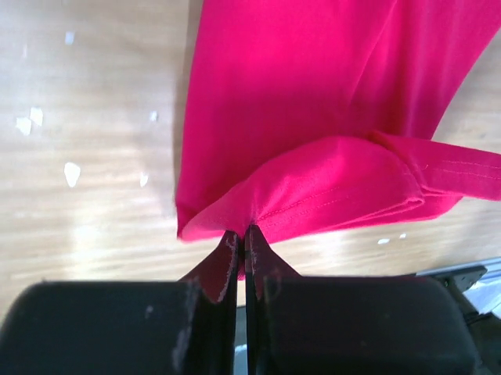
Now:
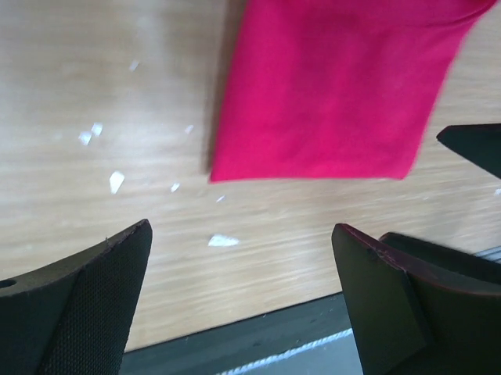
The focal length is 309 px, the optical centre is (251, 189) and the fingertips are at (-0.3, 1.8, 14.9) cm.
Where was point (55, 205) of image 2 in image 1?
[5, 197]
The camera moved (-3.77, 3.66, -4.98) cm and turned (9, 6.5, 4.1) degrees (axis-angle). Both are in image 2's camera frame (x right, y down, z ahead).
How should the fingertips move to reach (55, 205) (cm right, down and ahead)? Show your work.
Match in image 1: (5, 197)
Lens distortion: small
Corrected for the turn = (5, 197) rotated by (-9, -6.5, -4.1) degrees = (-62, 271)
Disparity in x = -62 − 55 = -117 px
Pixels from centre = -62 − 251 = -313 px
Depth = (focal length × move right − pixels from centre × move ahead) ÷ disparity = (309 × (-3.77) − (-313) × (-4.98)) ÷ (-117) = (-1164.93 − 1558.74) ÷ (-117) = -2723.67 ÷ (-117) = 23.3 cm
Right of the camera ≈ -15.0 cm
Down from the camera ≈ 1.2 cm
Offset = (right, down, depth) − fingertips = (-15.0, 1.2, 23.3) − (-0.3, 1.8, 14.9) = (-14.7, -0.6, 8.4) cm
If I closed now, would that point be between the fingertips? no
